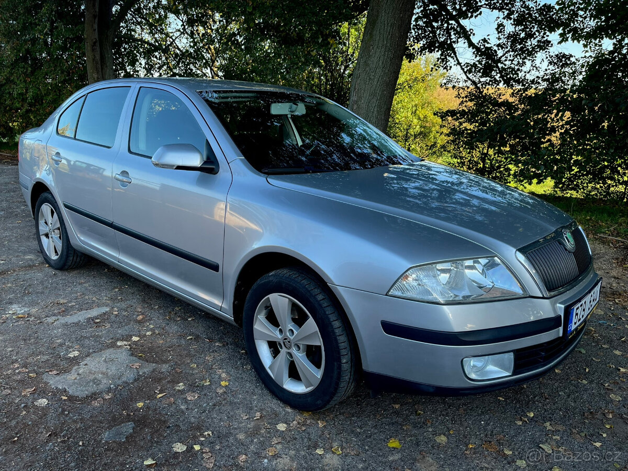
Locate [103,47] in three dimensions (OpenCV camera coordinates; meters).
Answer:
(-5.64, -5.04, 13.84)

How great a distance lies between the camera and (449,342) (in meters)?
2.17

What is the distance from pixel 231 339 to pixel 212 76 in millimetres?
13925

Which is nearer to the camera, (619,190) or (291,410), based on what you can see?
(291,410)

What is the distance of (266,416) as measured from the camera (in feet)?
8.82

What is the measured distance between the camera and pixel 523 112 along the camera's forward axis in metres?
8.70

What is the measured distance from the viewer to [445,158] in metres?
10.8

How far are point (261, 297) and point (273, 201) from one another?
1.68 ft

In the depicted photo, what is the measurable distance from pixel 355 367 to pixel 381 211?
29.8 inches

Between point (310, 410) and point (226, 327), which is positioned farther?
point (226, 327)

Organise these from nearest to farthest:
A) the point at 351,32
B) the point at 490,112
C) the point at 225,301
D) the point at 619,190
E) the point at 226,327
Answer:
the point at 225,301
the point at 226,327
the point at 619,190
the point at 490,112
the point at 351,32

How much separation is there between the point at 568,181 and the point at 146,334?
6.94m

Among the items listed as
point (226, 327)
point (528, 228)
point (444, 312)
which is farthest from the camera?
point (226, 327)

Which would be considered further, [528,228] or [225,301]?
[225,301]

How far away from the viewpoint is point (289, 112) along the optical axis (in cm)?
355

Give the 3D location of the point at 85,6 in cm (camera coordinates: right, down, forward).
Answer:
(-552, -553, 1247)

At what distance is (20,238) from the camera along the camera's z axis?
18.9 feet

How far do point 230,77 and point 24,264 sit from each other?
1071 cm

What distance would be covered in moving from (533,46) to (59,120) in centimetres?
947

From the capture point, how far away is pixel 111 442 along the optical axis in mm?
2441

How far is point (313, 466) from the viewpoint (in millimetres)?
2346

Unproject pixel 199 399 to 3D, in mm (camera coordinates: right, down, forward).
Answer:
(-626, 895, 2824)

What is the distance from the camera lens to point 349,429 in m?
2.61
